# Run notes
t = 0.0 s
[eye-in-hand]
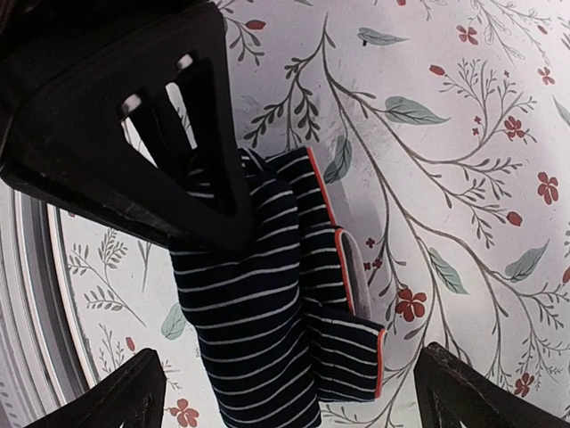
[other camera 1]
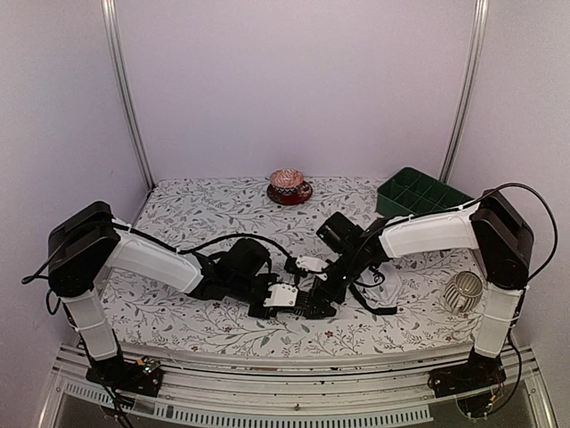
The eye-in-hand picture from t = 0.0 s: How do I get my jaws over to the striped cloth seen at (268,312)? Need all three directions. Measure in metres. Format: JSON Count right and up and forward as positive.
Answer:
{"right_m": -0.007, "up_m": 0.018, "forward_m": 0.009}
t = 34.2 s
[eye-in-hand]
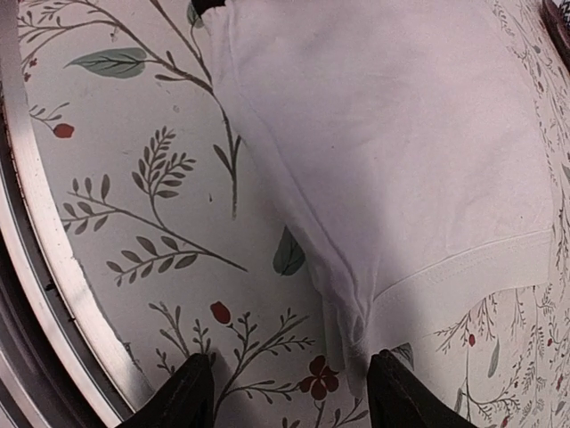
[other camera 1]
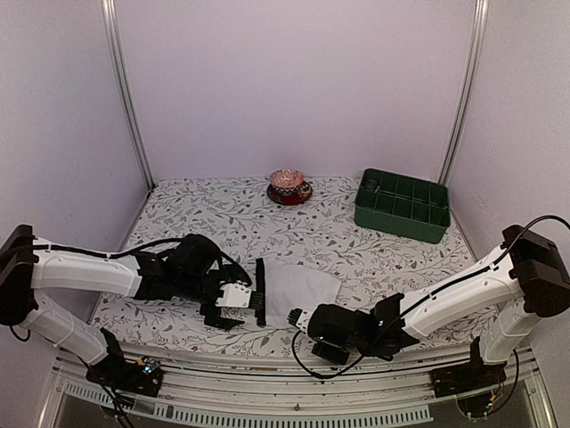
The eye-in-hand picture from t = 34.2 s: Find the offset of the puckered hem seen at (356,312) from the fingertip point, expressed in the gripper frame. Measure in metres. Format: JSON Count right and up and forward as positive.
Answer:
{"right_m": 0.021, "up_m": 0.020, "forward_m": 0.006}
